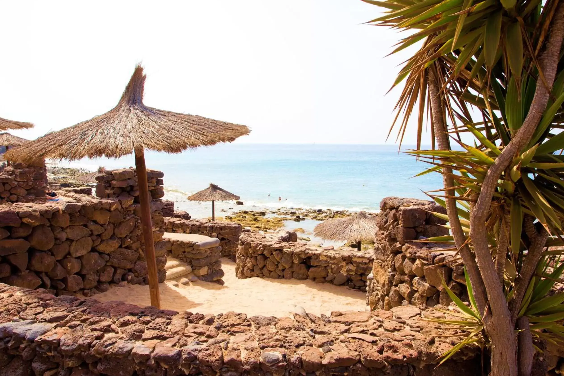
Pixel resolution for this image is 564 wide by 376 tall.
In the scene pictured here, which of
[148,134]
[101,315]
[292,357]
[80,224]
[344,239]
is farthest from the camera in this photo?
[344,239]

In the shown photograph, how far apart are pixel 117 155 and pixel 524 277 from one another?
451 cm

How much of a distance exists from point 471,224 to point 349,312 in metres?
1.51

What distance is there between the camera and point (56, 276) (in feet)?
19.0

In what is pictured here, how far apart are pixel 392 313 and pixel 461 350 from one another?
0.79m

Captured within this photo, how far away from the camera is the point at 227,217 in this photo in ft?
83.9

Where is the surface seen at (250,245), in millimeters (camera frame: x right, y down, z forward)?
(-783, 1453, 9370)

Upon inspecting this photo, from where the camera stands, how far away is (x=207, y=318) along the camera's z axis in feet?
10.1

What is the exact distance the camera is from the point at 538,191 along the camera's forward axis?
1.89 metres

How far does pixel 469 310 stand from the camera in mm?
2612

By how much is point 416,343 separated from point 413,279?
235 centimetres

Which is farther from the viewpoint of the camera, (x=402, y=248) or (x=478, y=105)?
(x=402, y=248)

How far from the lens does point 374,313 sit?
341 centimetres

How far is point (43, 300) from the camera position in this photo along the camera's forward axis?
11.4ft

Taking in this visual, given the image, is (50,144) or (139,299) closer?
(50,144)

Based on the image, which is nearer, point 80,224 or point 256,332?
point 256,332

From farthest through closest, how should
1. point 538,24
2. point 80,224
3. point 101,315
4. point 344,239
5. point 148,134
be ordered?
1. point 344,239
2. point 80,224
3. point 148,134
4. point 101,315
5. point 538,24

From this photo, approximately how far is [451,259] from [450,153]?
93 centimetres

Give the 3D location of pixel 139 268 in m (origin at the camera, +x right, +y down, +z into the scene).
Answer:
(-2.60, 1.49, 6.89)

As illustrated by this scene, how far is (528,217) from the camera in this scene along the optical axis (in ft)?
7.56

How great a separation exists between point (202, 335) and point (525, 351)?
88.7 inches

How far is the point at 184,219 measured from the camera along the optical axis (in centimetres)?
1322

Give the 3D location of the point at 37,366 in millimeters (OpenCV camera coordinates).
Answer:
(-1809, 1328, 2800)
